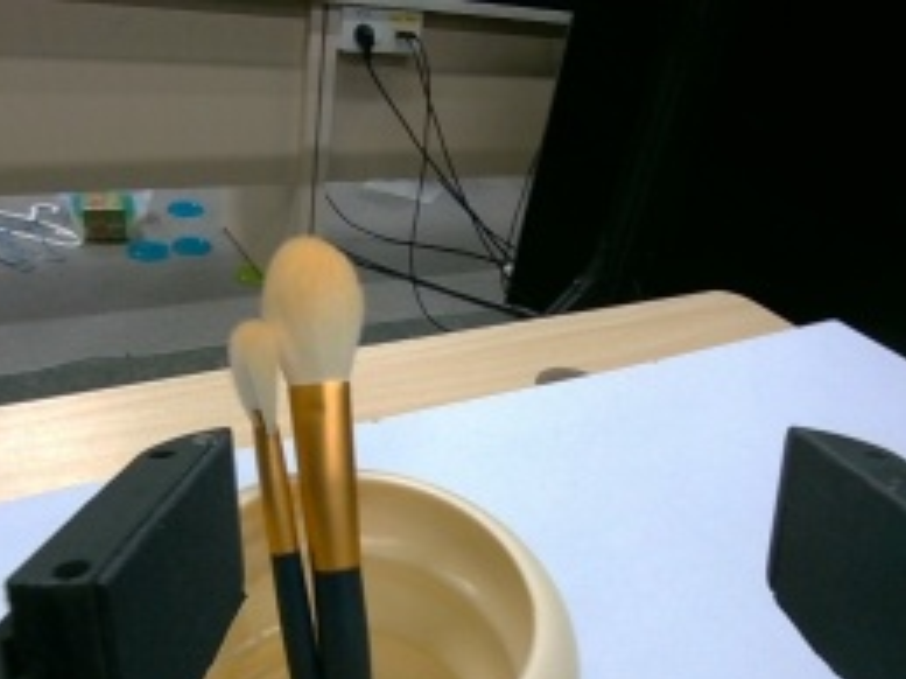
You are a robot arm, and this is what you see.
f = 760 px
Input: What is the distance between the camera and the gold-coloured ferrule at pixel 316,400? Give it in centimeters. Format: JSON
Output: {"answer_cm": 18.1}
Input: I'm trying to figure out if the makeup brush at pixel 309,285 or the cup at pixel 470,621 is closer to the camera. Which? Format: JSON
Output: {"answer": "makeup brush"}
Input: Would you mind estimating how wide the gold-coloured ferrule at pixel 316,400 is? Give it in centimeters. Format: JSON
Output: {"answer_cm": 1.3}
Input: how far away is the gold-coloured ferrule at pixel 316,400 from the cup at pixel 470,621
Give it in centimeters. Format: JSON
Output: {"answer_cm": 7.5}
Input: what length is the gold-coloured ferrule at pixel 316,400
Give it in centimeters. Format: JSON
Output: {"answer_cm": 4.4}
